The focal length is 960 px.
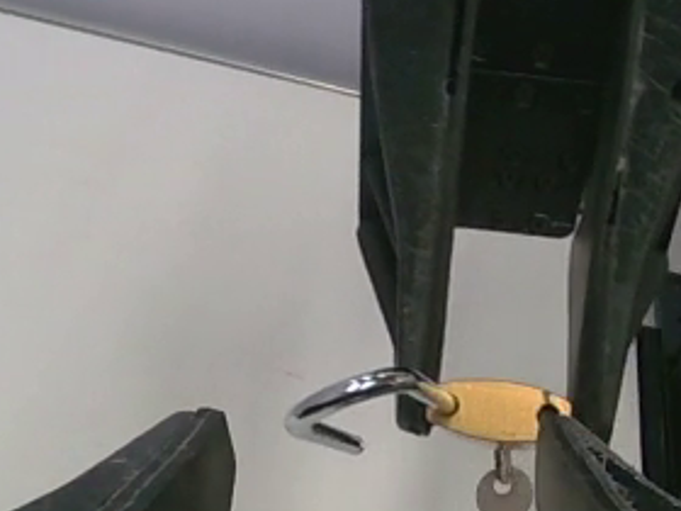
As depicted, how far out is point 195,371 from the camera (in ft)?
1.80

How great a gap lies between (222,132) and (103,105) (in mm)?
90

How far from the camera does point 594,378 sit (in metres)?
0.20

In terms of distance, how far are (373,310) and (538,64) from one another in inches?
15.00

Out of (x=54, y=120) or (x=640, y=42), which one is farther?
(x=54, y=120)

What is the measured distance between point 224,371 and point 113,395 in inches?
2.52

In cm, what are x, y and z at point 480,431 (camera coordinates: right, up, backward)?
(3.0, -3.7, -19.7)

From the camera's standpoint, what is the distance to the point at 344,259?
637 mm

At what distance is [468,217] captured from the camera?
10.44 inches

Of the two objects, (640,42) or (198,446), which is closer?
(198,446)

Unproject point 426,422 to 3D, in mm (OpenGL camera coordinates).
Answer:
(19, -37, -206)

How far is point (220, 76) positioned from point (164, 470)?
68.7 centimetres

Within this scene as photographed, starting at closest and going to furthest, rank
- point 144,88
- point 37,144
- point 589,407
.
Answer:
point 589,407
point 37,144
point 144,88

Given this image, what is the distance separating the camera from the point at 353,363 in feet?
1.87

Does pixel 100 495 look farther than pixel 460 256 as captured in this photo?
No

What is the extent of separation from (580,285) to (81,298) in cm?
41.2

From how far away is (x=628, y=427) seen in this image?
56.3cm

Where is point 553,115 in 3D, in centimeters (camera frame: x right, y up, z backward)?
(5.4, 3.5, -24.2)

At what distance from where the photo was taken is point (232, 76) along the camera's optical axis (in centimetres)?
77.8

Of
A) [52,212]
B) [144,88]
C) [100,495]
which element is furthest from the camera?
[144,88]

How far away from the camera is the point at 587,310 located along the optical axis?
0.683 ft

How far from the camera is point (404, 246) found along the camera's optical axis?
0.700 feet

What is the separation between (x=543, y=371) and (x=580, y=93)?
37.6 centimetres
